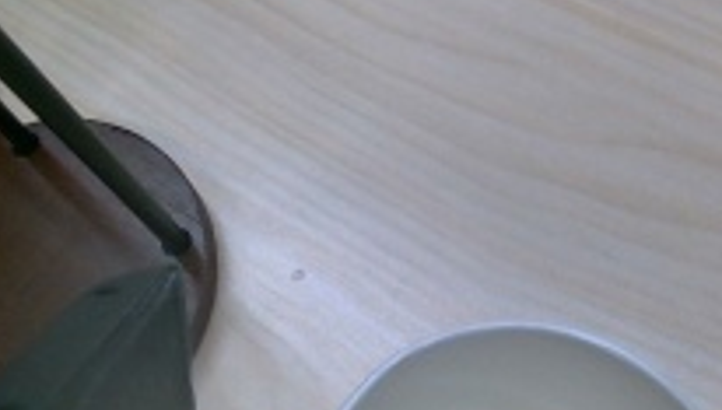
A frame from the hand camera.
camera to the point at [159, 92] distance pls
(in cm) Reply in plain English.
The estimated depth of the point at [159, 92] from the camera is 26.2 cm.
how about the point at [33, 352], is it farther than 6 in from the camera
no
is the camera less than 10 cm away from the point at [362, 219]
no
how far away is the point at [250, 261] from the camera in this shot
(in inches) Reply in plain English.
The camera is separated from the point at [250, 261] by 9.0 in.
